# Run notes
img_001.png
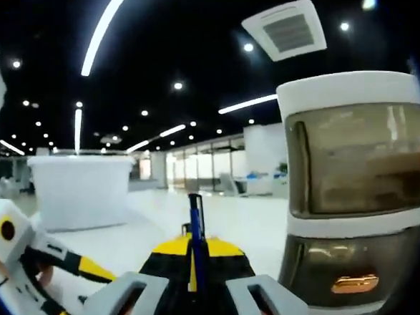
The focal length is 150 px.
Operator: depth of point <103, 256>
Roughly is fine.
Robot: 0.2 m.
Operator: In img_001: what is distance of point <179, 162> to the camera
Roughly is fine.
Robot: 5.3 m.
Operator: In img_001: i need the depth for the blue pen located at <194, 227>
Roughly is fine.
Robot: 0.1 m.
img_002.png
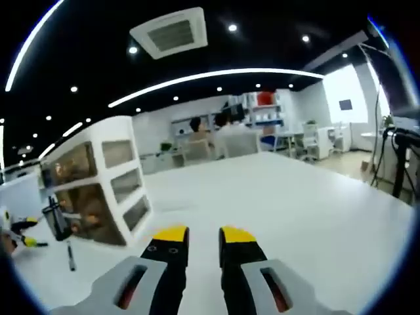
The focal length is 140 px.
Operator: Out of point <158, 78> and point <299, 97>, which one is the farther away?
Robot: Point <299, 97>.
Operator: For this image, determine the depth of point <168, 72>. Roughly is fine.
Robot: 2.6 m.
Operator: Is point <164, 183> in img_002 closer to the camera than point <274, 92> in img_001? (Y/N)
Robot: Y.
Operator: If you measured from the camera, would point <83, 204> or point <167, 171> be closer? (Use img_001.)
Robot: Point <83, 204>.
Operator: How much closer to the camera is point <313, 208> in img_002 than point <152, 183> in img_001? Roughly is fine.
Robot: 4.8 m.
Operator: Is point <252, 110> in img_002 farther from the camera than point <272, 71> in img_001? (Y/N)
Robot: Y.
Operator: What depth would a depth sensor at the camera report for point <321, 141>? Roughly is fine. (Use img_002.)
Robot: 2.4 m.
